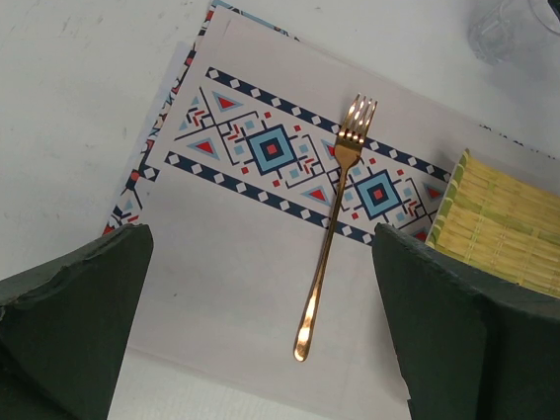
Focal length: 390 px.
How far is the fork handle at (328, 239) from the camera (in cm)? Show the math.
Real size: about 15.3 cm
Opposite edges: (298, 359), (346, 168)
Size in the image = sqrt((346 - 298)^2 + (359 - 168)^2) = 197 px
Depth = focal length * real size / size in the image = 390 * 15.3 / 197 = 30.3 cm
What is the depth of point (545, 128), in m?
0.376
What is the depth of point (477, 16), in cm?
38.5
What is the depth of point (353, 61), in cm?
34.4
